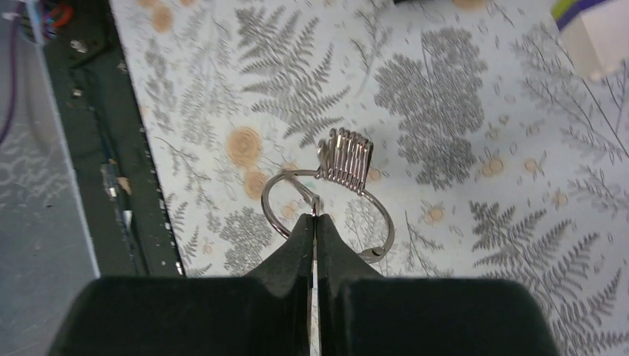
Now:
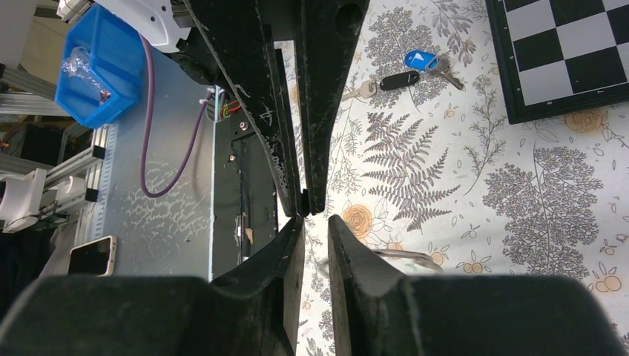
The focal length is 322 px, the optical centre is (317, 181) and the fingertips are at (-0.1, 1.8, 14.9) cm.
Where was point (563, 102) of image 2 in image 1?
out of view
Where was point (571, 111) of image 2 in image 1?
out of view
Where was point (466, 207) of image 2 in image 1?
[358, 110]
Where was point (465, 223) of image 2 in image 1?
[359, 128]
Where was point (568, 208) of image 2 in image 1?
[456, 96]
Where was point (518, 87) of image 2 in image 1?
out of view
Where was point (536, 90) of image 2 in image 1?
out of view
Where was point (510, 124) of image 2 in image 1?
[395, 5]
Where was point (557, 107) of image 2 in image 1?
out of view
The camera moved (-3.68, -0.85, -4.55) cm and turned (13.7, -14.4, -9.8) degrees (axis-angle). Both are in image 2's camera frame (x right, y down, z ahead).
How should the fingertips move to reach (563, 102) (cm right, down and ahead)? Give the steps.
In image 1: out of view, so can't triangulate
Depth by eye ≈ 27.9 cm
Right of the camera ≈ 21.6 cm
Down from the camera ≈ -6.9 cm
From the fingertips = (right, down, depth) − fingertips = (21.6, -6.9, 27.9) − (-0.1, 1.8, 14.9) = (21.7, -8.7, 13.0) cm
Is that point where the fingertips would close? no
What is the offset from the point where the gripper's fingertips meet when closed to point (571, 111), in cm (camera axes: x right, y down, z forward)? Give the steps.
In image 1: out of view, so can't triangulate
Depth by eye ≈ 27.5 cm
Right of the camera ≈ 22.0 cm
Down from the camera ≈ -6.1 cm
From the fingertips = (right, down, depth) − fingertips = (22.0, -6.1, 27.5) − (-0.1, 1.8, 14.9) = (22.1, -7.9, 12.6) cm
Is that point where the fingertips would close? no
